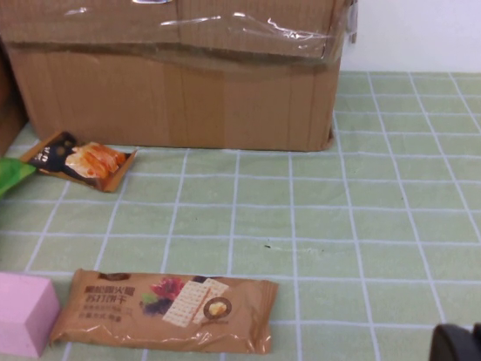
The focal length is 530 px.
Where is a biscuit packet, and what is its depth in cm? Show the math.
Pixel: (179, 313)
Edges: (65, 306), (268, 318)
Apparent span = √((268 − 65)² + (318 − 306)²) = 203 px
True span ≈ 12.7 cm
Depth = focal length × true span / apparent span = 530 × 12.7 / 203 = 33.2 cm
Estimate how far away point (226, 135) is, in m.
0.49
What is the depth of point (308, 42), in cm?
41.3
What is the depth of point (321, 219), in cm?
42.7
